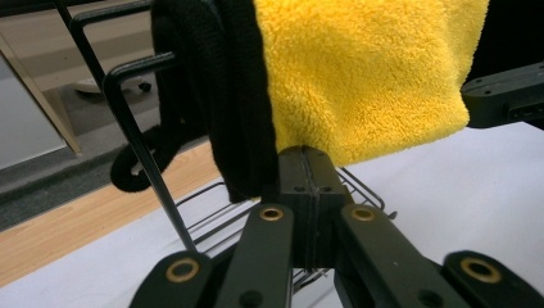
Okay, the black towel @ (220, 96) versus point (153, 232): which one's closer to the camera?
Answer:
The black towel @ (220, 96)
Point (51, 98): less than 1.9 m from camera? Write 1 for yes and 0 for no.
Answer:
1
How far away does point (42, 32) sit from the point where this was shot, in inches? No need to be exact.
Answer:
Approximately 39 in
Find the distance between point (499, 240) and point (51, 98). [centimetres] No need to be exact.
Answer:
Approximately 160 cm
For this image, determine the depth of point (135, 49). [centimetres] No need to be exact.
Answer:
Approximately 121 cm
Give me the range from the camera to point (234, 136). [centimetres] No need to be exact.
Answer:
Approximately 12 cm
